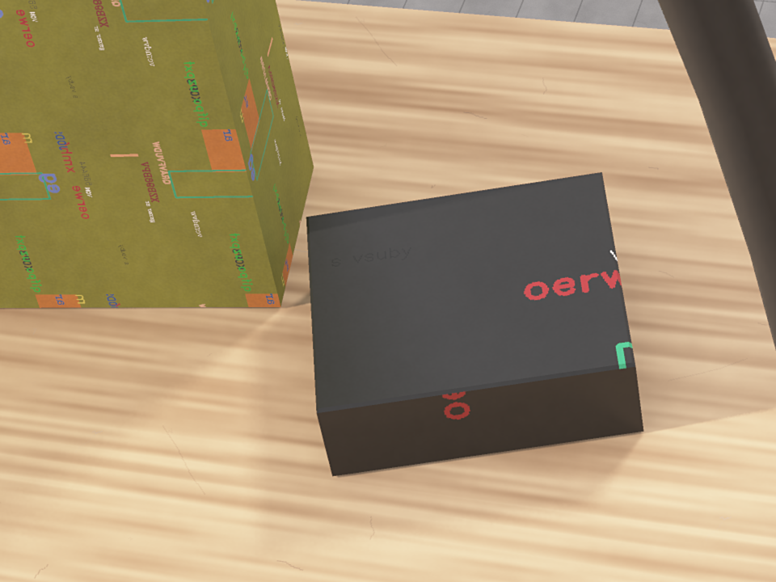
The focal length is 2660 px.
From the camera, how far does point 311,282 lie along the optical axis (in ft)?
2.30

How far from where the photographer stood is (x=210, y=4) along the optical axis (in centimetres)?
66.4

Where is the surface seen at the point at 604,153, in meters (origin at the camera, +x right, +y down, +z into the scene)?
(0.062, -0.039, 0.759)

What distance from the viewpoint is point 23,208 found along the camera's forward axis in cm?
72.0

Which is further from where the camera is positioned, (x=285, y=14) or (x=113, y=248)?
(x=285, y=14)

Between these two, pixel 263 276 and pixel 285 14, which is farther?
pixel 285 14

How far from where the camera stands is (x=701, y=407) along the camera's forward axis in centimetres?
68.5

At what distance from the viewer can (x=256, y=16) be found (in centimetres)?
70.9

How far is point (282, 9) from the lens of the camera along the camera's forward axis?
828mm

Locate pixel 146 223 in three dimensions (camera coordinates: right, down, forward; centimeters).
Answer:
(-6.5, -1.8, 71.7)

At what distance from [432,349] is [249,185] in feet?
0.23

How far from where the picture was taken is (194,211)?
0.71m

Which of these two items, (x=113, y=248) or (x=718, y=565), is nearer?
(x=718, y=565)

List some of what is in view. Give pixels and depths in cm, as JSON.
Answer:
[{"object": "box", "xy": [470, 326], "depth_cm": 68.2}]

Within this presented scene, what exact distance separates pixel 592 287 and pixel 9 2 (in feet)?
0.54

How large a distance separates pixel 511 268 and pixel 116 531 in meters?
0.12

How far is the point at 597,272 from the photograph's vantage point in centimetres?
68.8

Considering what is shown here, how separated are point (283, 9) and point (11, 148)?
0.490ft
